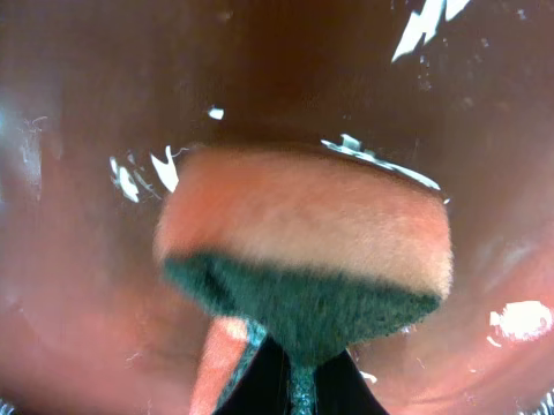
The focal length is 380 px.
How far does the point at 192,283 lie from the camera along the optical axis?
0.315ft

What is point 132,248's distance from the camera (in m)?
0.098

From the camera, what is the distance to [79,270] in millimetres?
105

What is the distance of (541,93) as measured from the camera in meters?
0.069

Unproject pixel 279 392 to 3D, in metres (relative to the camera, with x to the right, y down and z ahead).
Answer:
(0.001, 0.031, 0.062)

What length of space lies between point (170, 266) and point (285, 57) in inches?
2.29

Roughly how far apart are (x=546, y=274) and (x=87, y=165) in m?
0.115

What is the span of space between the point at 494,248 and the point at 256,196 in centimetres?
5.9

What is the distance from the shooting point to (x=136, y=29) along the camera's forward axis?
0.236 feet

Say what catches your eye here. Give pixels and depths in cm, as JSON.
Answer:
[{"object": "sponge", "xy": [300, 231], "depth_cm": 8.3}]

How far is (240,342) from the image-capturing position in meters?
0.106

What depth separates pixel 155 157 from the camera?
0.085 meters

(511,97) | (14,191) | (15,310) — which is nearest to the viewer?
(511,97)

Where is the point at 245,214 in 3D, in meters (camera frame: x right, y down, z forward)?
(-0.007, 0.002, 0.085)

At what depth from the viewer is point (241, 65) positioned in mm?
73

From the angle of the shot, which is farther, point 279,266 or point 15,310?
point 15,310

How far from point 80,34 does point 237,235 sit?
50mm

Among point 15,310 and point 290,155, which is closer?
point 290,155
